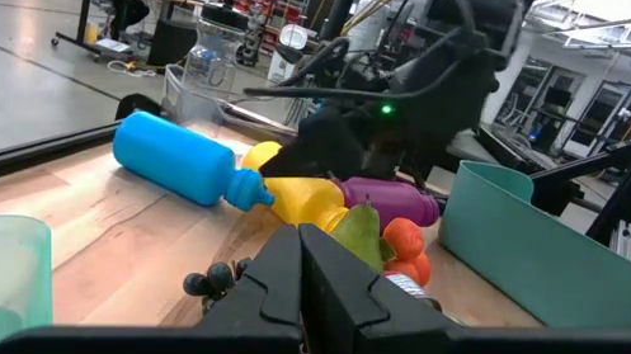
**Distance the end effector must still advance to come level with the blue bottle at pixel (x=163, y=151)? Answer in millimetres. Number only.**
352

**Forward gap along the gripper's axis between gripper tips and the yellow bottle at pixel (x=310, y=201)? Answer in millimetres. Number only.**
328

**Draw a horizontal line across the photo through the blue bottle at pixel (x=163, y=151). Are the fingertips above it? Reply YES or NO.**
NO.

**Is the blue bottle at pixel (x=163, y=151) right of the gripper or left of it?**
left

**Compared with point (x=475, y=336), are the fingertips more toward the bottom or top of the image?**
Top.

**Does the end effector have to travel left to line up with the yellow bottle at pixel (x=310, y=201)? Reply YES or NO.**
NO.

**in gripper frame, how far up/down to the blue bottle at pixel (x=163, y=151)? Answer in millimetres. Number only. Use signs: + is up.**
-88

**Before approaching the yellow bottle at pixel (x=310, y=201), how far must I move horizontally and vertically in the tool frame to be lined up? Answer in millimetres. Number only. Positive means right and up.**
(44, -139)

